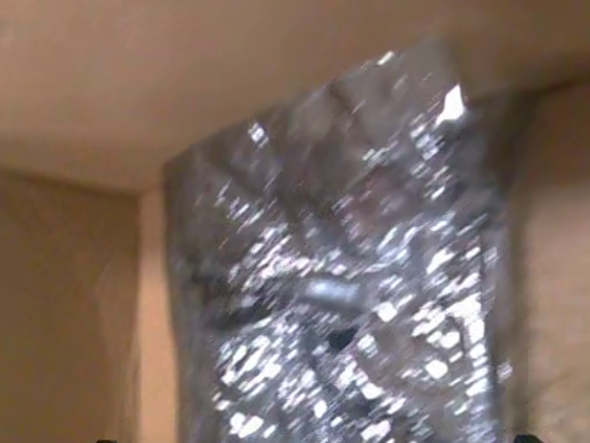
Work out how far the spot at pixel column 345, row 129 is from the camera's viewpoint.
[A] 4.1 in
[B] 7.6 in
B
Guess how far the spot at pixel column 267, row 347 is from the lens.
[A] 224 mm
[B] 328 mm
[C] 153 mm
A
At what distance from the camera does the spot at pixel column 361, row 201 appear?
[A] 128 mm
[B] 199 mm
B
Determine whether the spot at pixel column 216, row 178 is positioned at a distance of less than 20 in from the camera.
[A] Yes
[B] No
A
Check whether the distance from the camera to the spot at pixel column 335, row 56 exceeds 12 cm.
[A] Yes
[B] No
A
